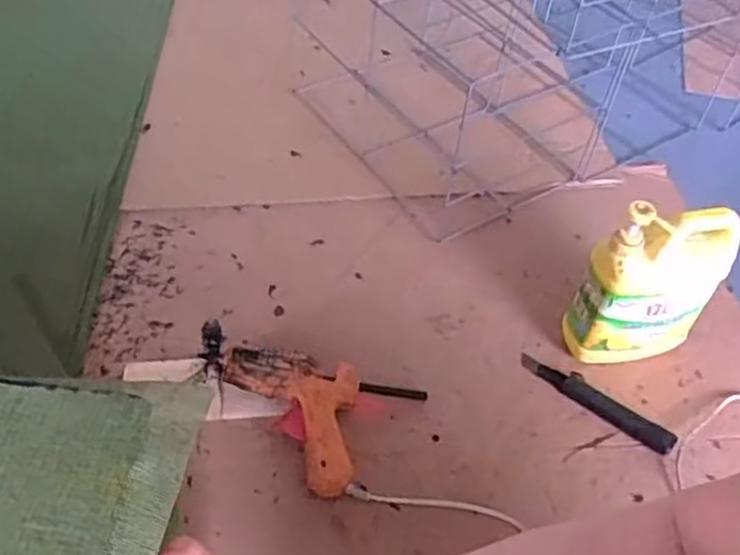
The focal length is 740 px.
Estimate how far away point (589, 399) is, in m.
0.89
